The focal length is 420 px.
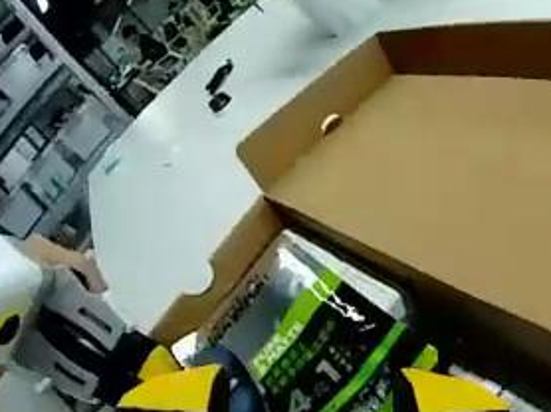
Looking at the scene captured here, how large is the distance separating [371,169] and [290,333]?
124 mm

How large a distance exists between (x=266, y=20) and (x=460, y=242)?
1.290 m

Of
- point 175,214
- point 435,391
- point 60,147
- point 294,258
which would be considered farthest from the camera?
point 60,147

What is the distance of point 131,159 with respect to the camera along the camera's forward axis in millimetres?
1237

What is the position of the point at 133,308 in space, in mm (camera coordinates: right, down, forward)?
(-203, 148, 565)

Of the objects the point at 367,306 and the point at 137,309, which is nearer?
the point at 367,306

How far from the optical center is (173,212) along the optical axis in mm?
700

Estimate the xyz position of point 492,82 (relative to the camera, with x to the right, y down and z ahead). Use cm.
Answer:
(15.5, -8.8, 26.1)

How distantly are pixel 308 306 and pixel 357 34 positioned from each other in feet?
1.972

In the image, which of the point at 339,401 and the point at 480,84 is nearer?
the point at 339,401

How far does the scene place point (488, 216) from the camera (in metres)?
0.185

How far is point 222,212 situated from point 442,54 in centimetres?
36.7

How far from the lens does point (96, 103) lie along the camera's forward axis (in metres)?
2.148

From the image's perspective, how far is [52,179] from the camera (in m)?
2.095

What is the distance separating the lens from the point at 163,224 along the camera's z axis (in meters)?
0.694

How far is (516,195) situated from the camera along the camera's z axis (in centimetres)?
18.2

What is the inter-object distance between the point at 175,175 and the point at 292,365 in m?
0.674

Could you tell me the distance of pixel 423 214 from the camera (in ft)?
0.703

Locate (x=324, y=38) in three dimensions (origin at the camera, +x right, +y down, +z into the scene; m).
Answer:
(0.096, -0.336, 0.788)

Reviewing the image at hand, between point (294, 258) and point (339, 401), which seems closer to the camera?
point (339, 401)

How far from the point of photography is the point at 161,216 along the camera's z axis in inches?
28.61

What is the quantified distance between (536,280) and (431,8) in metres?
0.559

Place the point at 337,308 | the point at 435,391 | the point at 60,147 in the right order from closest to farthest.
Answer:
the point at 435,391 → the point at 337,308 → the point at 60,147
